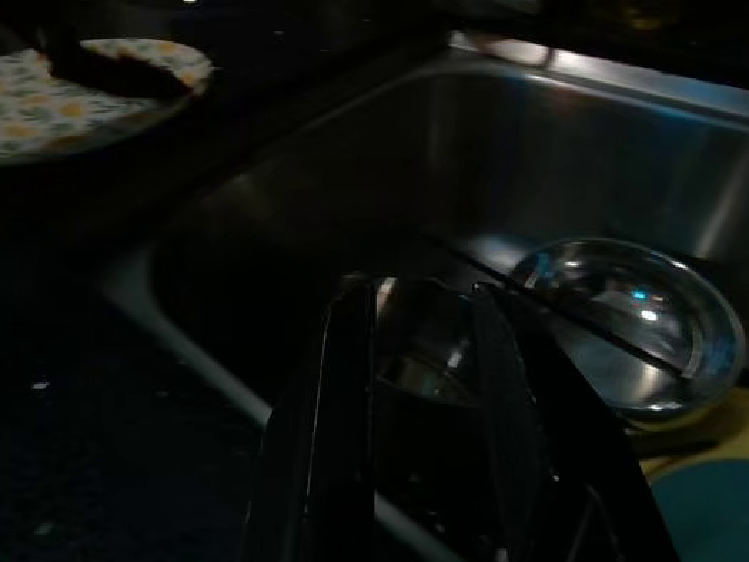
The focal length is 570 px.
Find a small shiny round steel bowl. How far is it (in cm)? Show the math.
Position in the image: (625, 287)
Edges: (575, 238), (710, 406)
Span in the image = √((710 - 575)² + (406 - 238)²) = 216 px
True span ≈ 15.9 cm
Depth = focal length × true span / span in the image = 570 × 15.9 / 216 = 42.0 cm
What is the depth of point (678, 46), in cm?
43.6
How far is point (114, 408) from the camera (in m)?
0.181
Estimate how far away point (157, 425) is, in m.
0.175
